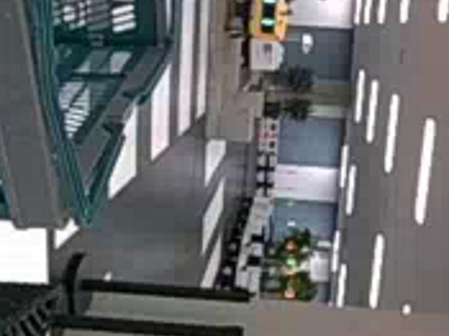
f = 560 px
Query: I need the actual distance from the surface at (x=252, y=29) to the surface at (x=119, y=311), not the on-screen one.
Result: 462 centimeters
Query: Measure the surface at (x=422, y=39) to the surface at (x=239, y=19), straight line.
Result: 239 centimeters
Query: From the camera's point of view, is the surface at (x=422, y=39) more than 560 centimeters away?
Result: yes
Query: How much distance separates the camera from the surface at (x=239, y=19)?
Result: 700 centimeters
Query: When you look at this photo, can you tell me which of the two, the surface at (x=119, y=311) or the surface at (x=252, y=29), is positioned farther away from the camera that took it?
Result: the surface at (x=252, y=29)
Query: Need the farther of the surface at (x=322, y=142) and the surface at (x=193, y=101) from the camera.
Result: the surface at (x=322, y=142)
